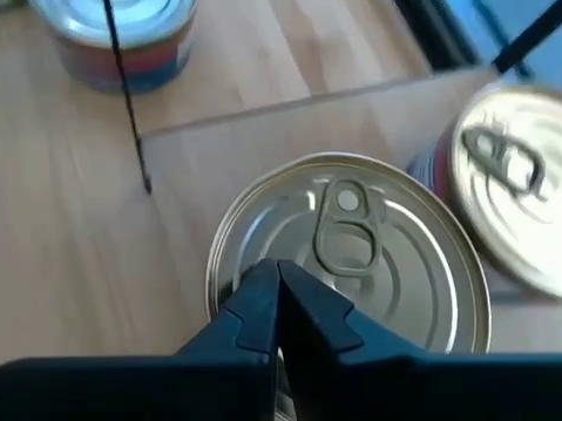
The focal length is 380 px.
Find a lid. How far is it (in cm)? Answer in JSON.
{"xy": [149, 18], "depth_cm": 18.2}
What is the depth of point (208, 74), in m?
0.224
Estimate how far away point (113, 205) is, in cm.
19.1
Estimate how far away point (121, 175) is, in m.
0.197
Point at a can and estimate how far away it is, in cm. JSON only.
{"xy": [337, 215], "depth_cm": 11.9}
